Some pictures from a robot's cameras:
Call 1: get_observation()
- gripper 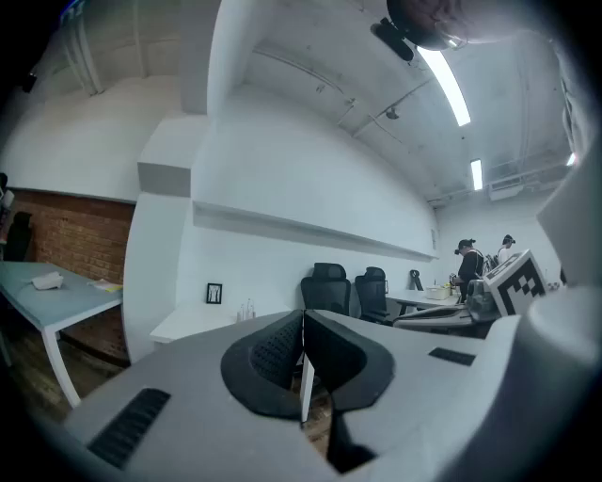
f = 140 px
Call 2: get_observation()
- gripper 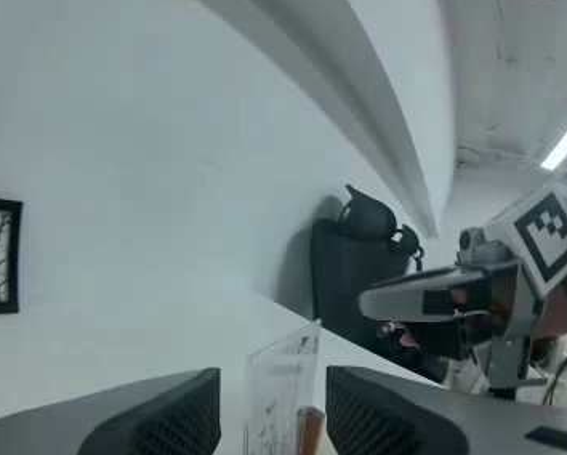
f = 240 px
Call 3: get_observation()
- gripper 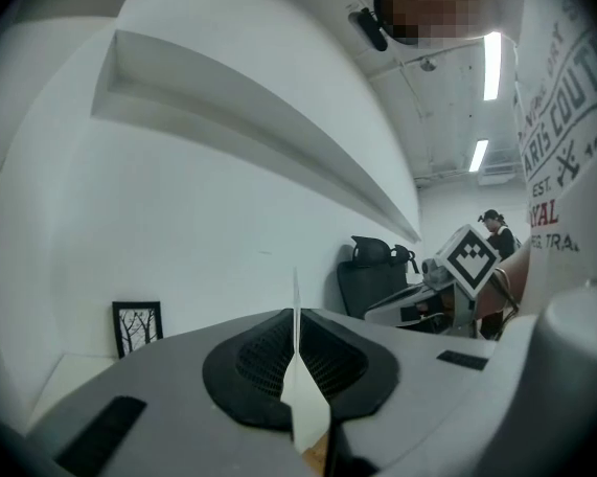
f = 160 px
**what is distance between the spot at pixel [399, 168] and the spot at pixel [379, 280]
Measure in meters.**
1.60 m

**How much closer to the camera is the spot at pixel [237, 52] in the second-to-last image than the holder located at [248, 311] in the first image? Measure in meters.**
0.24 m

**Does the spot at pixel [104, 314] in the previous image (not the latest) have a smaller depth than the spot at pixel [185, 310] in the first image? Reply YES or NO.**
YES

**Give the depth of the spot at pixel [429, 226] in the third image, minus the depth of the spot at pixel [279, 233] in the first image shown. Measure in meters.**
2.16 m

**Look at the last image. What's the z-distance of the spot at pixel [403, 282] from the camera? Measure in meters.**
1.28 m

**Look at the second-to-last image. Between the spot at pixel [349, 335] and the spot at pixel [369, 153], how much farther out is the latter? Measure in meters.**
0.22 m

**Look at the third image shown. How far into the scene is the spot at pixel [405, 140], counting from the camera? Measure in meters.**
2.29 m

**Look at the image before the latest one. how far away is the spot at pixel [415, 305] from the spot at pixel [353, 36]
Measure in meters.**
0.69 m

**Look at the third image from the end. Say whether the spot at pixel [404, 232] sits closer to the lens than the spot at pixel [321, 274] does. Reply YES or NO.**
NO

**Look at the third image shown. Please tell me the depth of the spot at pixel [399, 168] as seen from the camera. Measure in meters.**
1.72 m

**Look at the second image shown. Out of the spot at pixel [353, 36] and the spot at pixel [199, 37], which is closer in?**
the spot at pixel [199, 37]

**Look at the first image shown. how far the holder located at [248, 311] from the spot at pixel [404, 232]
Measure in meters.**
2.56 m

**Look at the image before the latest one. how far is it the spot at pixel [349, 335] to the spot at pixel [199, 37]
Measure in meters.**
1.02 m

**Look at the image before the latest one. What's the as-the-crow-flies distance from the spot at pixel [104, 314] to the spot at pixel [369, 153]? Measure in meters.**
1.16 m

